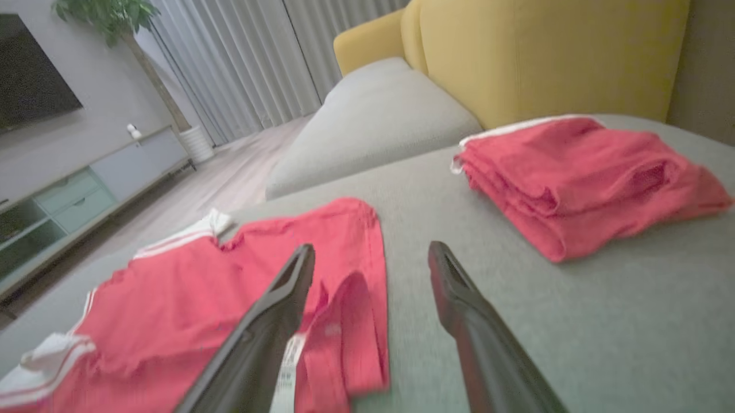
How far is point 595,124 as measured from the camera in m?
0.272

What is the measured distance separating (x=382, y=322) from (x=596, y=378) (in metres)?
0.124

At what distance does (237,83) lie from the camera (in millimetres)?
3577

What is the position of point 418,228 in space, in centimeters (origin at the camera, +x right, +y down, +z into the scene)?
(5.0, -0.1, 27.3)

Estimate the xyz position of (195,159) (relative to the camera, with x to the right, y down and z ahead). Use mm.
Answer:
(-1951, -789, 3183)

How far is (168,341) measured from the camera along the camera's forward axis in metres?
0.220

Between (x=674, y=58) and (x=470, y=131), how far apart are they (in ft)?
1.168

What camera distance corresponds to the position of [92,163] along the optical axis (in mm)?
1960

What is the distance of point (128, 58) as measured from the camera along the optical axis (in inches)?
111.14

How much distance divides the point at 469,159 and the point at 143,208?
9.697 ft

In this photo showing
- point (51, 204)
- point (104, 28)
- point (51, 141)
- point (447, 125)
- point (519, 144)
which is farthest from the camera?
point (104, 28)

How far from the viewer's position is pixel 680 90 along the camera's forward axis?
0.474 metres

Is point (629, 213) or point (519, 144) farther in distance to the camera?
point (519, 144)

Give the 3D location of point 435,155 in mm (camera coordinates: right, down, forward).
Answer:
(103, -111, 428)

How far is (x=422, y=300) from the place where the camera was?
20.8 centimetres

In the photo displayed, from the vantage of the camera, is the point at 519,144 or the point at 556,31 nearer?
the point at 519,144

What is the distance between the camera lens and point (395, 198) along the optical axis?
0.334 meters

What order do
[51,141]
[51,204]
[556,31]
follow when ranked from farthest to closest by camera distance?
[51,141]
[51,204]
[556,31]

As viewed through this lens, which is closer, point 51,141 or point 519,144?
point 519,144

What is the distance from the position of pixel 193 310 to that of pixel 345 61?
2890 millimetres

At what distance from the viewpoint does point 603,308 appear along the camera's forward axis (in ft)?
0.544

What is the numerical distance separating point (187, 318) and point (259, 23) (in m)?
3.997

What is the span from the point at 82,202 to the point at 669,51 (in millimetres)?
2832
